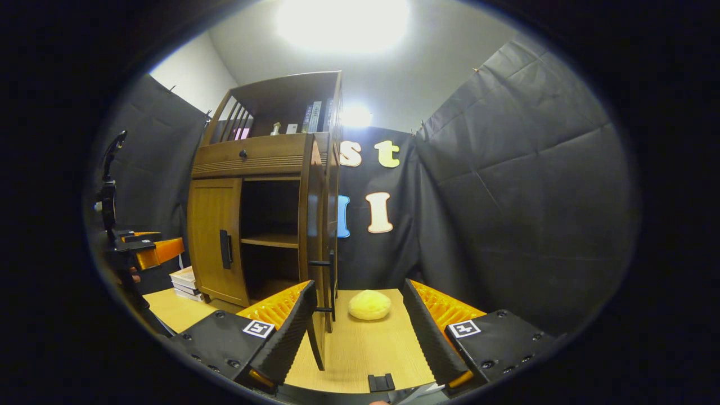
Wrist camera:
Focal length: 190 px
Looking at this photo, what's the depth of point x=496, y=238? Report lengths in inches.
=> 22.8 in.
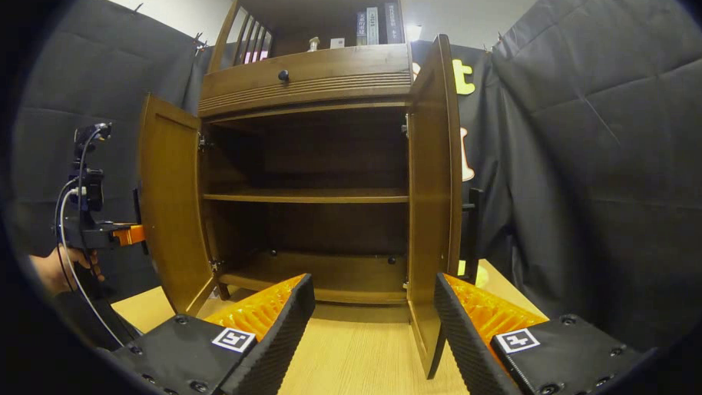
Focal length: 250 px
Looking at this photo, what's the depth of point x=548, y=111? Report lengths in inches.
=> 28.4 in.
